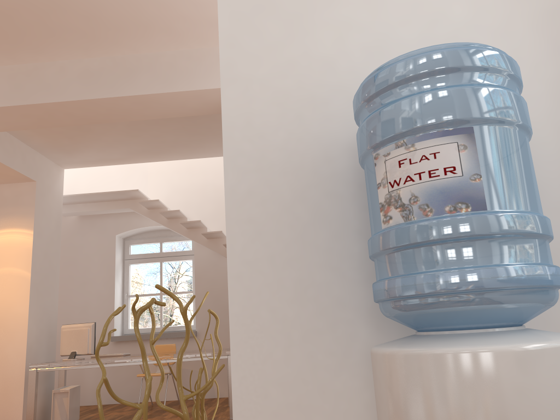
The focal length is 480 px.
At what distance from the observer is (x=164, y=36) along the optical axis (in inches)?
160

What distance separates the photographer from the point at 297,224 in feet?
4.43

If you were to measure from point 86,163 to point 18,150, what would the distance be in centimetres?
105

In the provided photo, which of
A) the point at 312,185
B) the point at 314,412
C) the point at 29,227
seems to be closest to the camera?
the point at 314,412

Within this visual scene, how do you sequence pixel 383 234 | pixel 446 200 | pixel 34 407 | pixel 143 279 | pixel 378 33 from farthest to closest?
1. pixel 143 279
2. pixel 34 407
3. pixel 378 33
4. pixel 383 234
5. pixel 446 200

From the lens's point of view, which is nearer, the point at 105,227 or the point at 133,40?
the point at 133,40

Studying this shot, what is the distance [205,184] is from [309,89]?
6824mm

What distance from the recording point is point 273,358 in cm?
127

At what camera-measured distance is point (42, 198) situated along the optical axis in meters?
6.37

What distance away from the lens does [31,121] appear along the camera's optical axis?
456 centimetres

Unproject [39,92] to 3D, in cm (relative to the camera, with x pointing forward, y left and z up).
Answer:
(427, 211, 103)

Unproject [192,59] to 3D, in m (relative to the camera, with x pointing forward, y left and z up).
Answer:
(4.25, 0.77, 1.32)

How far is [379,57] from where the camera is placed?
1.46 metres

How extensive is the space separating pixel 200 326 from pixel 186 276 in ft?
8.07

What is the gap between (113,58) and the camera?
430 cm

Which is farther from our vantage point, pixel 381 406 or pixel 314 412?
pixel 314 412

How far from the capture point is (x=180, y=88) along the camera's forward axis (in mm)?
4196

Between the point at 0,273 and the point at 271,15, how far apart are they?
581cm

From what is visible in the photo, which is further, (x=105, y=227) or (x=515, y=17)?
(x=105, y=227)

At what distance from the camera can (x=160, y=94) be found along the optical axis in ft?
13.8

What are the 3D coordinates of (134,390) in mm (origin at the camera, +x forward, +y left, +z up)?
(7422, 2222, -2766)

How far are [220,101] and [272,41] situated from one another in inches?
118

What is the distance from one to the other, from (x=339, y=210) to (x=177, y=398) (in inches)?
271
